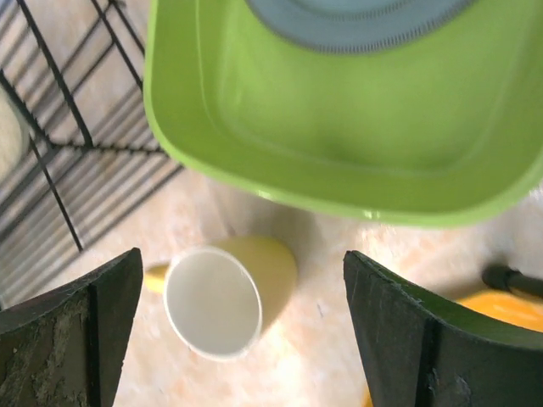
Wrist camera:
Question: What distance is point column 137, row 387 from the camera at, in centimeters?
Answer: 43.2 centimeters

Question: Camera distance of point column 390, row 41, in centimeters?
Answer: 27.3 centimeters

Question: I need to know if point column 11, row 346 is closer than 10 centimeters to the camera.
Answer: yep

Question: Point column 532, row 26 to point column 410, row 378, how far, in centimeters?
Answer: 25.9 centimeters

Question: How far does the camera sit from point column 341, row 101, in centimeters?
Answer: 30.4 centimeters

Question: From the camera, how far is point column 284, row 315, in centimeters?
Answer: 34.5 centimeters

